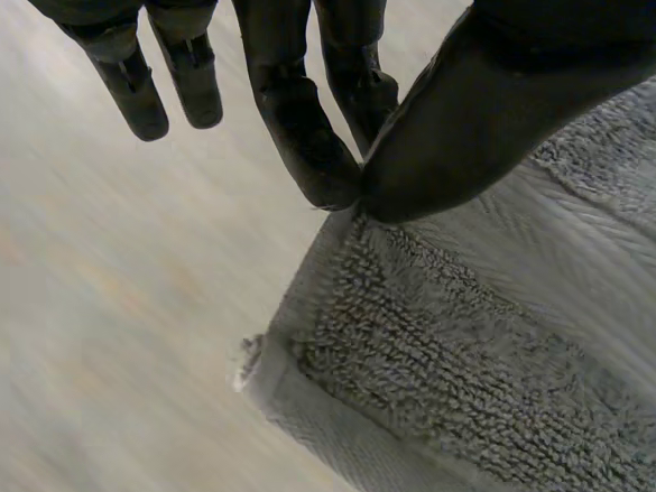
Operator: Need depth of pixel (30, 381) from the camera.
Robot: Roughly 47.0cm
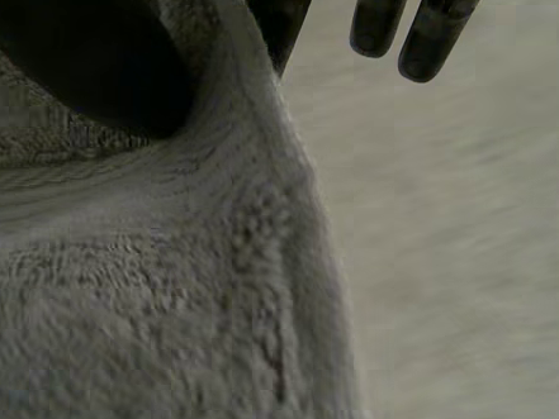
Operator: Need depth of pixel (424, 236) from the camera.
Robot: Roughly 53.7cm
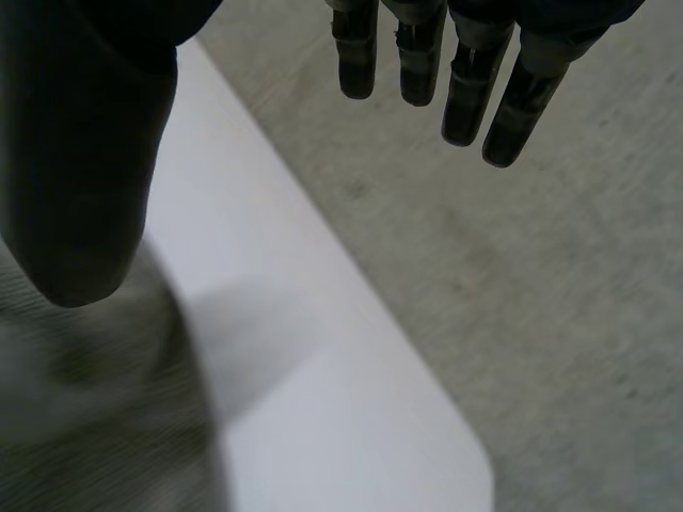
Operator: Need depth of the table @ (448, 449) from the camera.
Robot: Roughly 52.4cm
